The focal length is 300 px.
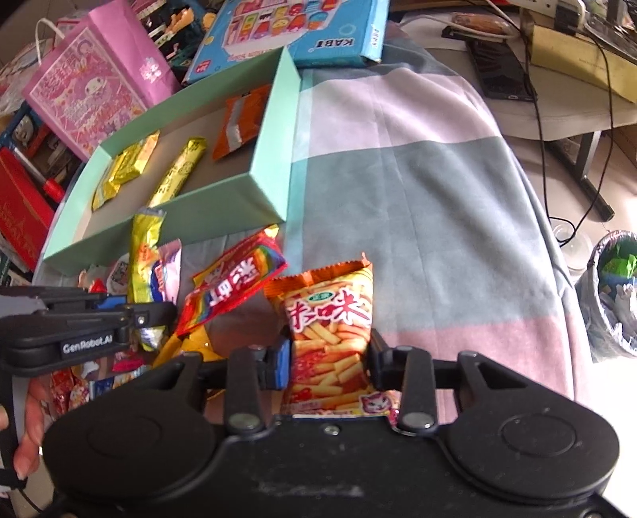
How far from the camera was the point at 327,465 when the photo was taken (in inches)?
1.76

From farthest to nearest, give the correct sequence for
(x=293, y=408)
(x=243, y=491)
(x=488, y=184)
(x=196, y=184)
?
(x=196, y=184) > (x=488, y=184) > (x=293, y=408) > (x=243, y=491)

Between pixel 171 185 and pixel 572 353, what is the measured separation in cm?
37.2

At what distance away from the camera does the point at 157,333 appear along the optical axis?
0.184 m

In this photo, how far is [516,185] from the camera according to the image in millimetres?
191

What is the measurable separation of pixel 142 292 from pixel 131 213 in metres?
0.195

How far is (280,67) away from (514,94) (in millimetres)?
288

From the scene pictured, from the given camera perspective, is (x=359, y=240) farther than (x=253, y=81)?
No

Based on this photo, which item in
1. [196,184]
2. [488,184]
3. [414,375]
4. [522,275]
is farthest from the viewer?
[196,184]

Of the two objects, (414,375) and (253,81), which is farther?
(253,81)

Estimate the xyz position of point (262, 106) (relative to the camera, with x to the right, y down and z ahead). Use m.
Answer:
(-0.073, -0.169, 0.283)

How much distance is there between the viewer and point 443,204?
199 mm

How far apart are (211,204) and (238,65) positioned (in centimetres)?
23.5

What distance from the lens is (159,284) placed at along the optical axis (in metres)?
0.201

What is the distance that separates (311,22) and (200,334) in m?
0.426

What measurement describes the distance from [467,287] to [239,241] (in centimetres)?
16.8

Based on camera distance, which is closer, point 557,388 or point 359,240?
point 557,388

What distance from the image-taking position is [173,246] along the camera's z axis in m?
0.243

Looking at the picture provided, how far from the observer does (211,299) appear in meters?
0.173

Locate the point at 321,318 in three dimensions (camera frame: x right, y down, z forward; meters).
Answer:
(-0.004, 0.024, 0.127)

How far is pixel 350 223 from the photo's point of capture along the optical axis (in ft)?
0.690

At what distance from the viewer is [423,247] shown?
18.9 centimetres

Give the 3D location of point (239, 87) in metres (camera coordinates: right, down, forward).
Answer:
(-0.121, -0.235, 0.333)
